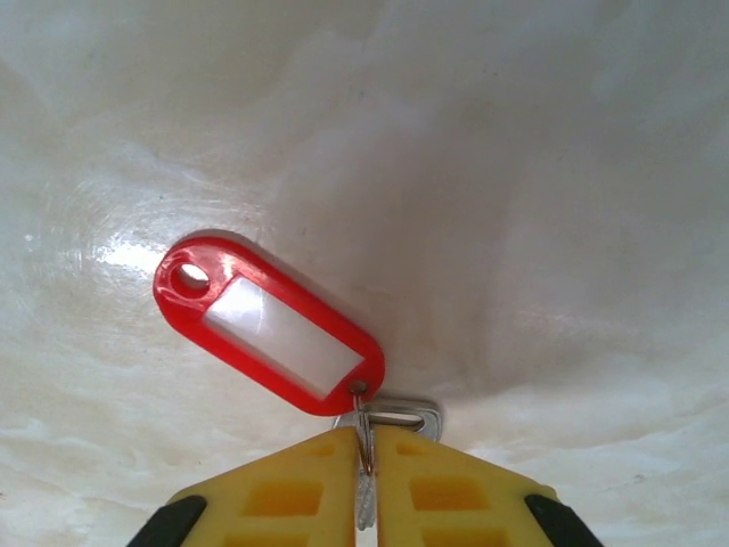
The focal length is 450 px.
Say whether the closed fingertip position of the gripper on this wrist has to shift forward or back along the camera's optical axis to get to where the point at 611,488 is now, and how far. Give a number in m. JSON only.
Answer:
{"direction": "forward", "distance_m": 0.024}

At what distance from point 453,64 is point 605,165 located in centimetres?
2.9

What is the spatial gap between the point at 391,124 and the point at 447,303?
35 mm

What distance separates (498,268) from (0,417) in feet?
0.388

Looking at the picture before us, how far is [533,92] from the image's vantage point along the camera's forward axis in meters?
0.065

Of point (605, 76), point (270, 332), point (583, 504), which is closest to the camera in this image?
point (605, 76)

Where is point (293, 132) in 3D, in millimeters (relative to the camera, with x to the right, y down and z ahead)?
(-11, -22, 69)

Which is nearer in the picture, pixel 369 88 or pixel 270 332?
pixel 369 88

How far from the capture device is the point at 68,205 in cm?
7.6

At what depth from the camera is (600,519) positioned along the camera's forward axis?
12.5 cm

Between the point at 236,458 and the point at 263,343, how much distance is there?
0.135ft

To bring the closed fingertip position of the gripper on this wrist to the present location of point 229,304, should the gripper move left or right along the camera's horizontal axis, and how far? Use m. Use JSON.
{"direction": "left", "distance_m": 0.026}

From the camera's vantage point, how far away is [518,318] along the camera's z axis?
0.087m

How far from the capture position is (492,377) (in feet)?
0.314

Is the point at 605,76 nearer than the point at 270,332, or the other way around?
the point at 605,76

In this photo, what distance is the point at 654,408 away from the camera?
10.0 cm

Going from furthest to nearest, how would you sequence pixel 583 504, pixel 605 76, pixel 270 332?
pixel 583 504
pixel 270 332
pixel 605 76

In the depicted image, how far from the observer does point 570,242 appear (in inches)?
3.07

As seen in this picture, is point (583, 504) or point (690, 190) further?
point (583, 504)

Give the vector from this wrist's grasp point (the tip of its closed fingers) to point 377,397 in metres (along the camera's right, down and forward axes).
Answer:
(0.002, -0.009, 0.006)

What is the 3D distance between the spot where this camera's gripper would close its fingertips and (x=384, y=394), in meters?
0.012

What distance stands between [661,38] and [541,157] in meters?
0.021

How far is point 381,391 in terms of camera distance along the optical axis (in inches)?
3.86

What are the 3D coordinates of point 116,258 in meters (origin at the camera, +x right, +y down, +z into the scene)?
(-0.045, -0.004, 0.081)

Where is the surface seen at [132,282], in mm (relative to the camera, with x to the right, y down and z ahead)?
(-44, 1, 84)

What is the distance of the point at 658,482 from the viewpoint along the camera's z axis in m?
0.115
